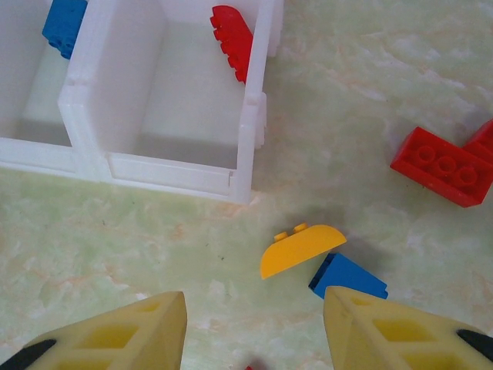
Q: If this photo were flipped top-to-bottom, would the red lego located at x=439, y=165 be to the right or left of the yellow lego located at x=309, y=242?
A: Right.
Q: If the image is cropped to the columns between its right edge and the red lego located at x=439, y=165's center, is the yellow lego located at x=309, y=242's center inside the crop?
A: No.
Q: Cropping away the upper part of the picture bit by bit, which of the red lego located at x=439, y=165 or the yellow lego located at x=309, y=242 is the last to remain?
A: The yellow lego.
